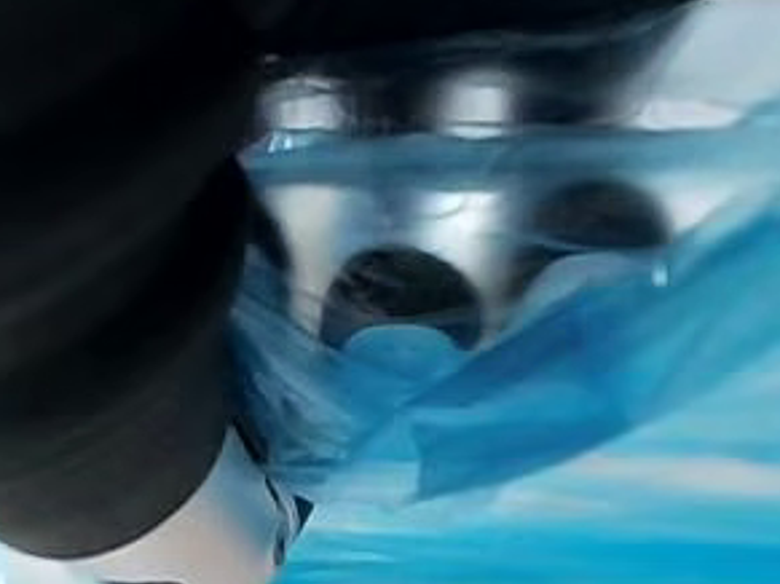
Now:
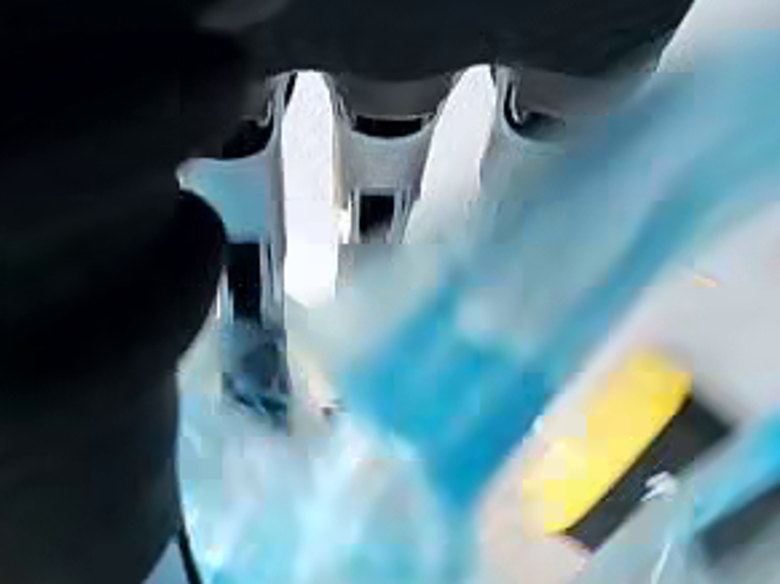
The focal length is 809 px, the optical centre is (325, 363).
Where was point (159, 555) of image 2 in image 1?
on the gripper
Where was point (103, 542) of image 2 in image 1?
on the gripper
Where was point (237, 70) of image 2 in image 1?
on the gripper
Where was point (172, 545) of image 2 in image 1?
on the gripper
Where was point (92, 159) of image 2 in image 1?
on the gripper
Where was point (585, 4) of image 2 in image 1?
on the gripper
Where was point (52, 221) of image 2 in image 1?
on the gripper
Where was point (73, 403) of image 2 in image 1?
on the gripper
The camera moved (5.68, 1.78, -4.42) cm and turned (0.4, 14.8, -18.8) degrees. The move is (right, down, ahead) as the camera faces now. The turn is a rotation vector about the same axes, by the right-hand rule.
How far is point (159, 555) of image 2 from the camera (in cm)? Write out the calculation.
Match in image 1: it moves with the camera, so can't triangulate
Depth by eye ≈ 8.9 cm
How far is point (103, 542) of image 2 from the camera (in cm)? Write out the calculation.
Match in image 1: it moves with the camera, so can't triangulate
Depth by eye ≈ 7.7 cm
